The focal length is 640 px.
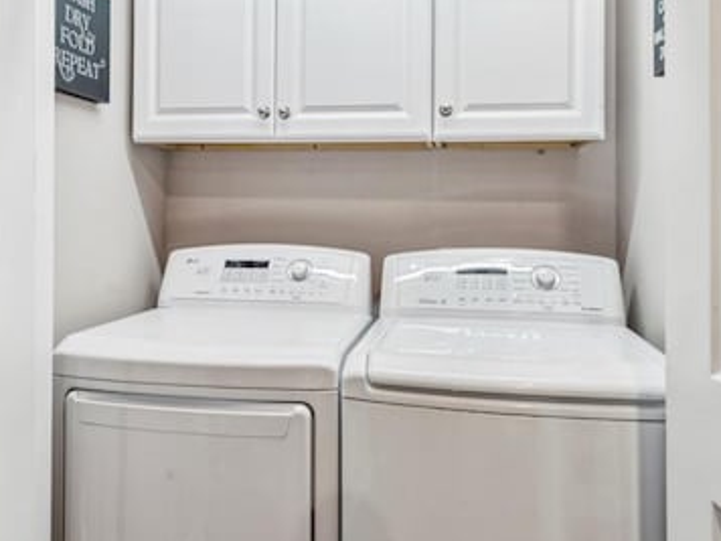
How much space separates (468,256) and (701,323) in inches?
43.8

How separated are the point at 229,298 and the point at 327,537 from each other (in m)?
0.89

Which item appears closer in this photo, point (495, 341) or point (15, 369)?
point (15, 369)

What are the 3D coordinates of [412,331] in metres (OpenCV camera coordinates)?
(0.14, 0.16, 1.75)

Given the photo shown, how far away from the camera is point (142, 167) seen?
2215 mm

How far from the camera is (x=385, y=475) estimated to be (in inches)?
54.1

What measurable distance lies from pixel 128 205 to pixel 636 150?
1.60 m

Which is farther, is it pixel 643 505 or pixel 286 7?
pixel 286 7

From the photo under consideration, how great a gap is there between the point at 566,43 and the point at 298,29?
0.81 m

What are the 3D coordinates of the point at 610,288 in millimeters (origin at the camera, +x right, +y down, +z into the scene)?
(728, 48, 1906)

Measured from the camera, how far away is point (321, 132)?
77.8 inches

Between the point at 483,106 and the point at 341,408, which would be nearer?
the point at 341,408

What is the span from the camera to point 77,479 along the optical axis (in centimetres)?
151

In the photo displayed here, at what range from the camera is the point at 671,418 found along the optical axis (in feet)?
3.44

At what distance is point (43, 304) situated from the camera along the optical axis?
1371 mm

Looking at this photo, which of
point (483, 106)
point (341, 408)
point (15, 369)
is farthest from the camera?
point (483, 106)

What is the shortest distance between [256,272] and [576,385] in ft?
3.71

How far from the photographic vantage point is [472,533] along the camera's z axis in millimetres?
1354

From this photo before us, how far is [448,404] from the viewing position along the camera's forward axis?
1342 mm

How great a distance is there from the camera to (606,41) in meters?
2.05

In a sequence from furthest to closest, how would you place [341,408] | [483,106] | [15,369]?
[483,106] → [341,408] → [15,369]

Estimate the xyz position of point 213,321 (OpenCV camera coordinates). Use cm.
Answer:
(-43, 14, 188)

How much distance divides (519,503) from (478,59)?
1.22 m
